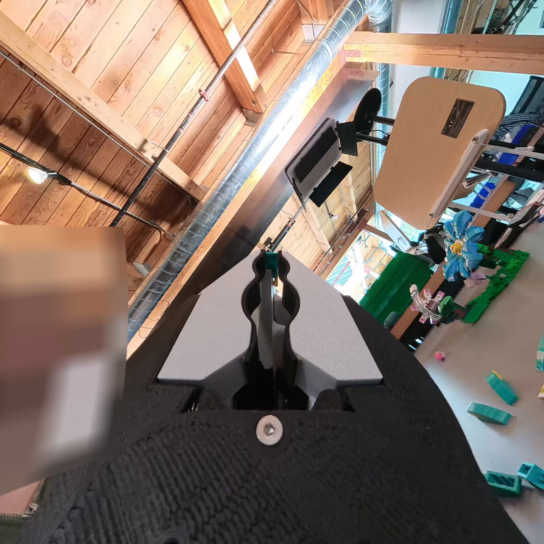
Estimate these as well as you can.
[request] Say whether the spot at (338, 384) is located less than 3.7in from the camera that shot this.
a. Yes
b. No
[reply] a.
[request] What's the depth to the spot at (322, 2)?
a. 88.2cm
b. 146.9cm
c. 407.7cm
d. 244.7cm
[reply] d.
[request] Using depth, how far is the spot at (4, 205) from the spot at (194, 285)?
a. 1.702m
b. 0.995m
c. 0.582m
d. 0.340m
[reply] a.
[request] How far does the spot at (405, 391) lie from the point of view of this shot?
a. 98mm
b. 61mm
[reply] b.
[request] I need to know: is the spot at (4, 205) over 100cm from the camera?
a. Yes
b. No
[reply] a.
